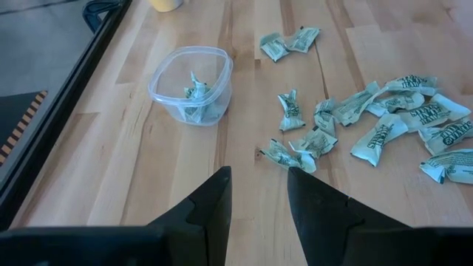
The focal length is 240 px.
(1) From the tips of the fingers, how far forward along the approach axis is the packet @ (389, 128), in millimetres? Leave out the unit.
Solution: 124
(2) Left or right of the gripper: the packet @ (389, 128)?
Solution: right
